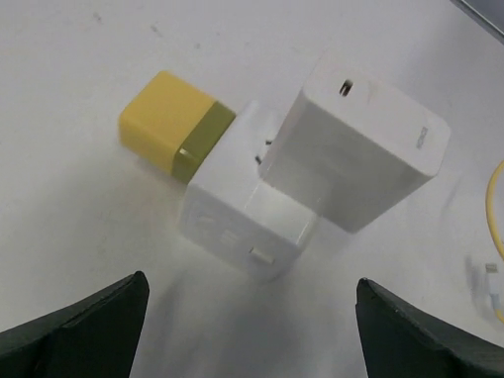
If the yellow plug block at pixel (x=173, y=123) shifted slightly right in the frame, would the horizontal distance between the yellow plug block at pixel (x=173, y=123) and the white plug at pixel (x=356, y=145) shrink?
yes
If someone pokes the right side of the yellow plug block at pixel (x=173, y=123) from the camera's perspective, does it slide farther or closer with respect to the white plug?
farther
